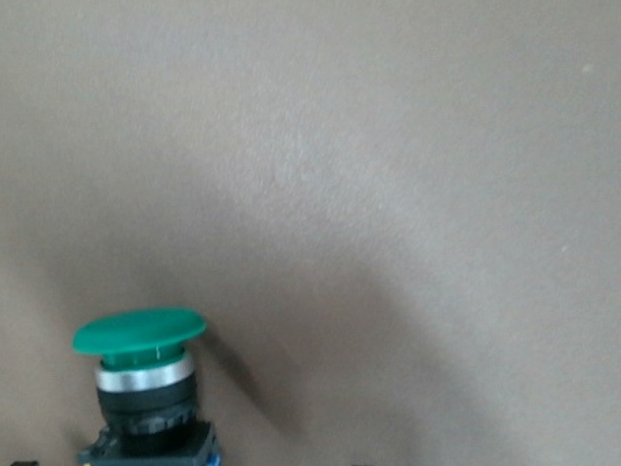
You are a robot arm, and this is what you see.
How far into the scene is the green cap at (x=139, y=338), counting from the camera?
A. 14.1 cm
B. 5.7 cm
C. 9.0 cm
A
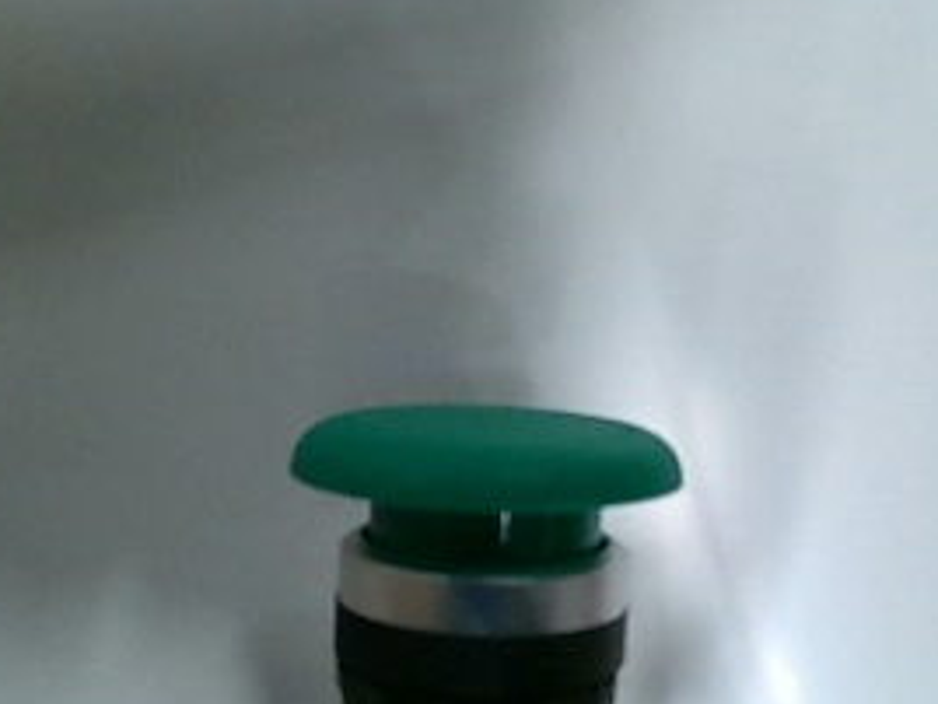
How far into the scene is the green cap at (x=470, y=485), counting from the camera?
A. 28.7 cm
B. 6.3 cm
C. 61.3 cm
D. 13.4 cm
D
